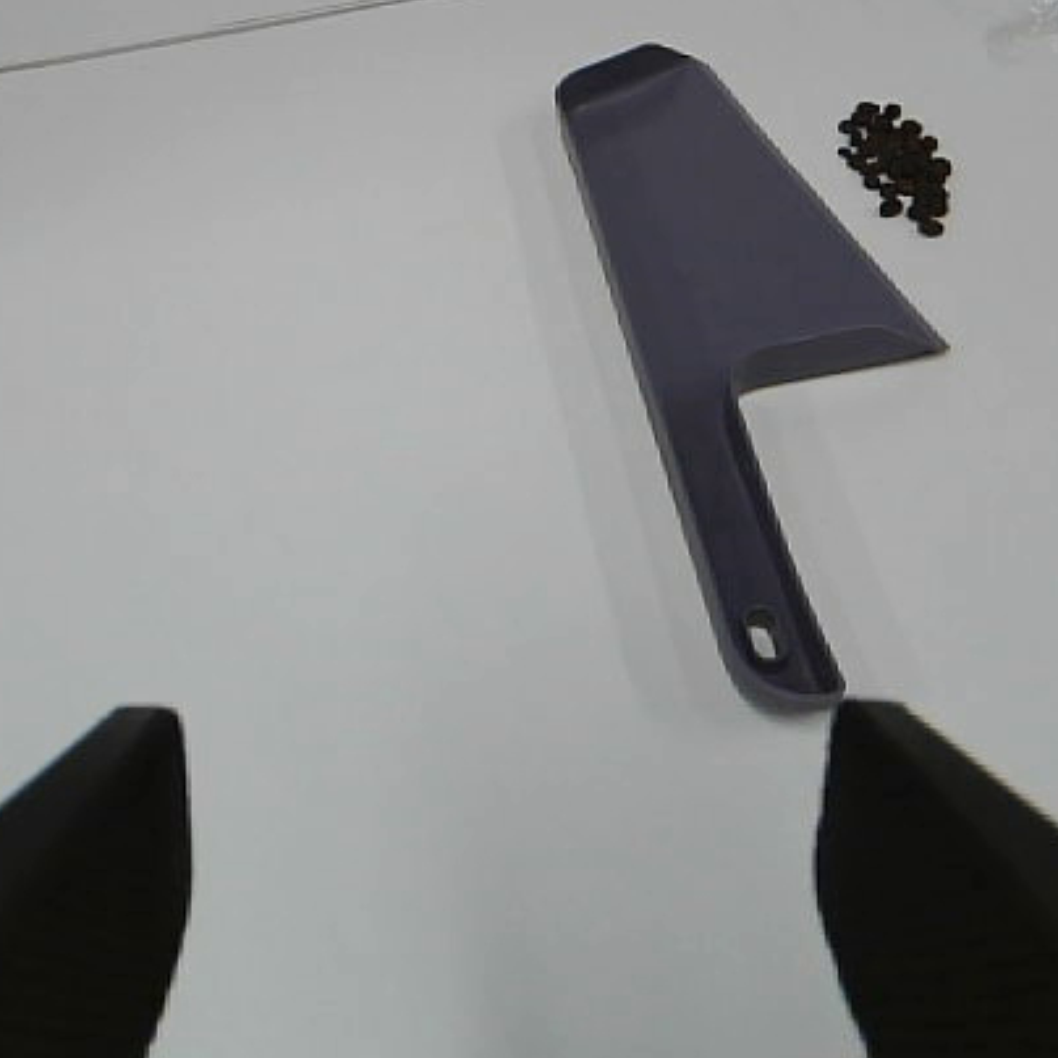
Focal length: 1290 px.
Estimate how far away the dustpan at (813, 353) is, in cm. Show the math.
Real span ≈ 11.5 cm
Endpoints: (647, 404), (922, 320)
Span in pixels = √((922 - 647)² + (404 - 320)²) = 288 px
Distance from the camera = focal length · real span / span in pixels = 1290 · 11.5 / 288 = 51.5 cm
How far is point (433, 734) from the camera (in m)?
0.41
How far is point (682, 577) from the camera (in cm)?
44.0
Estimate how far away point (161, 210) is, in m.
0.60
